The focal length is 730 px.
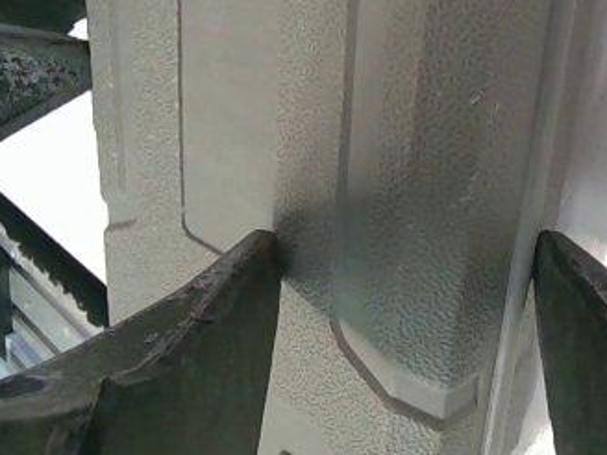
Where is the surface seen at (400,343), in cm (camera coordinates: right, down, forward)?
(1.8, 2.1, 13.2)

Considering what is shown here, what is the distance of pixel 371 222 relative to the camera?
128mm

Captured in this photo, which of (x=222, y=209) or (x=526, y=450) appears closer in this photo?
(x=222, y=209)

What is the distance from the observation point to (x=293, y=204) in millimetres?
142

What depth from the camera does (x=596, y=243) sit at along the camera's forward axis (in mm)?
149

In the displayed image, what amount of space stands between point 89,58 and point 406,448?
11.9 centimetres

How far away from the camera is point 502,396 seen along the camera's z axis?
138mm

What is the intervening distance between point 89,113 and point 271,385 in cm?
16.9

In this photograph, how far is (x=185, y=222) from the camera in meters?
0.173

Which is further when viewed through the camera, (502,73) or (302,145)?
(302,145)

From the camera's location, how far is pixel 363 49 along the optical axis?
11.7 centimetres

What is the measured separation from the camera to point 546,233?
0.443 feet

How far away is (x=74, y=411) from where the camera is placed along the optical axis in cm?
6.8

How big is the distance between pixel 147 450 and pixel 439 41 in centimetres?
6.8

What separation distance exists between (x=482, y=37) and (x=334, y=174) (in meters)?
0.039

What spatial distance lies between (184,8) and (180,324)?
7.7 cm

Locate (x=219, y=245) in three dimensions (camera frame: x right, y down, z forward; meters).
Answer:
(-0.018, 0.004, 0.165)

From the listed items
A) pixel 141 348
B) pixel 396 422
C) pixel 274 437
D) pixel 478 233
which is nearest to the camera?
pixel 141 348

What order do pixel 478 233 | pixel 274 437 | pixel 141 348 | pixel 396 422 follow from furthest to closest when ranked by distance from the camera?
pixel 274 437
pixel 396 422
pixel 478 233
pixel 141 348

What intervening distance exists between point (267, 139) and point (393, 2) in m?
0.043

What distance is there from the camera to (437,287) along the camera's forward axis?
123 mm

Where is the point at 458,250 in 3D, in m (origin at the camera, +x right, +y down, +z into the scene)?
(0.026, 0.004, 0.119)

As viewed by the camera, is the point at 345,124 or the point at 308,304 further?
the point at 308,304
